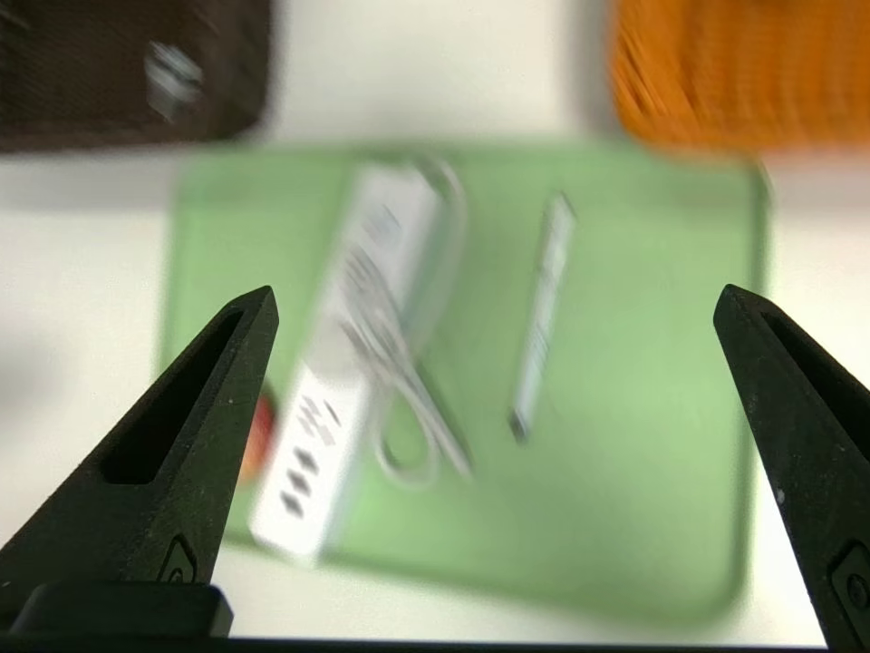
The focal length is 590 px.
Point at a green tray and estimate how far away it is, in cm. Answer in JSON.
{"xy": [594, 524], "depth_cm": 33.4}
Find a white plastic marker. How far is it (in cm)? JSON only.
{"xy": [561, 219], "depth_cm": 34.6}
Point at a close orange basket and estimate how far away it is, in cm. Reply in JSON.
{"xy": [747, 75], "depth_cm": 31.7}
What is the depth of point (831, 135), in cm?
24.0
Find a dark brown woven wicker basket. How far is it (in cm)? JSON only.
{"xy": [73, 82], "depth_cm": 44.5}
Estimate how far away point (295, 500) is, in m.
0.351
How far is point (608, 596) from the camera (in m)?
0.329
